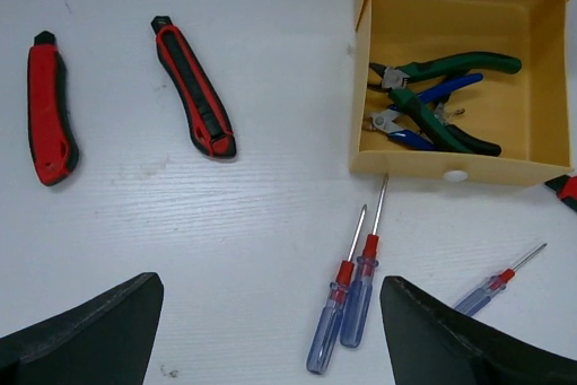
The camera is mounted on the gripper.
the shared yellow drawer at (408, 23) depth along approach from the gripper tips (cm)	37
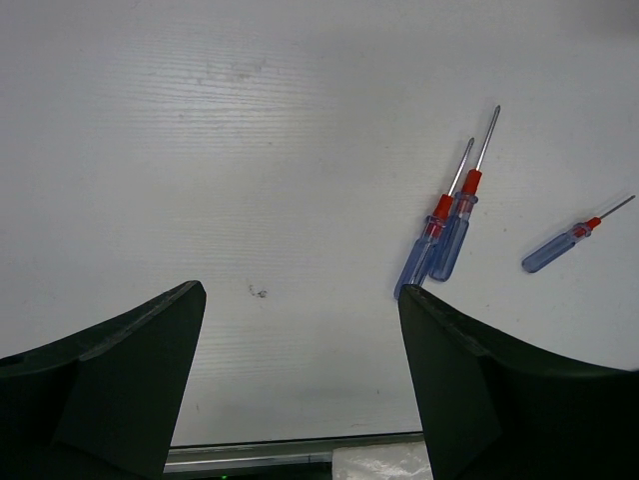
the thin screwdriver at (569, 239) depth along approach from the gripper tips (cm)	15
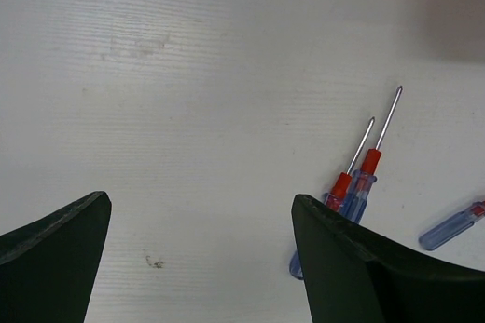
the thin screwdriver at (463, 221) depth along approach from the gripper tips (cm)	9
